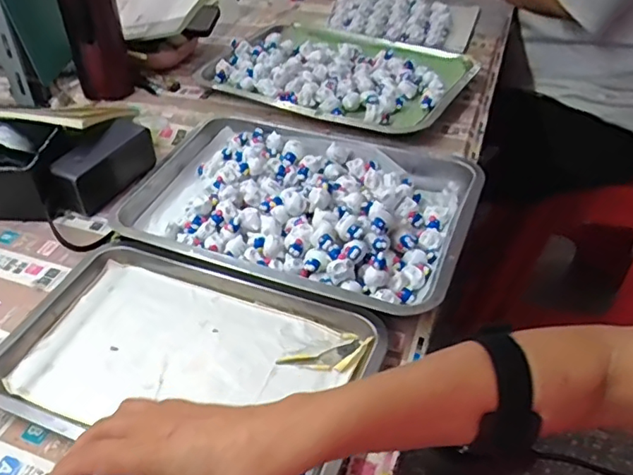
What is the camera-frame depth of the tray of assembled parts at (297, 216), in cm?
59.3
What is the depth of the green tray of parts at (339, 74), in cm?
76.0
